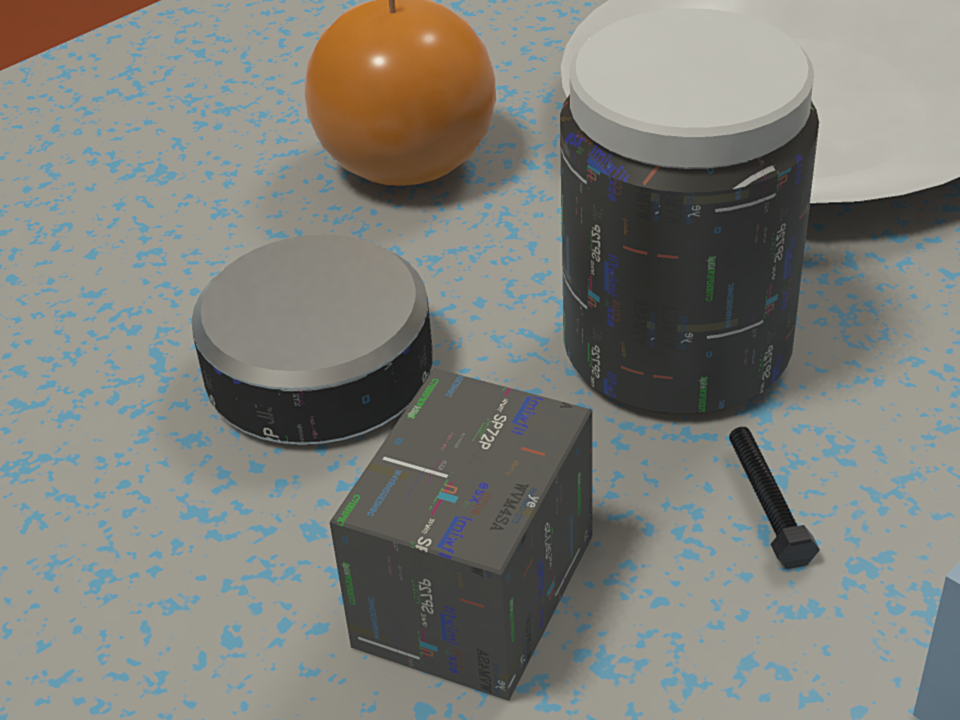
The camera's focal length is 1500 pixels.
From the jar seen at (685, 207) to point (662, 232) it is 12 mm.
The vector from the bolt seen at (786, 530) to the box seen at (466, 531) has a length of 115 mm.
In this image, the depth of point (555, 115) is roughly 685 mm.
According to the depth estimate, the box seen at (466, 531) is 419 mm from the camera.
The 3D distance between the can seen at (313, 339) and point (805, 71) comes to 187 mm.
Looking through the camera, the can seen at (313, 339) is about 521 mm away.
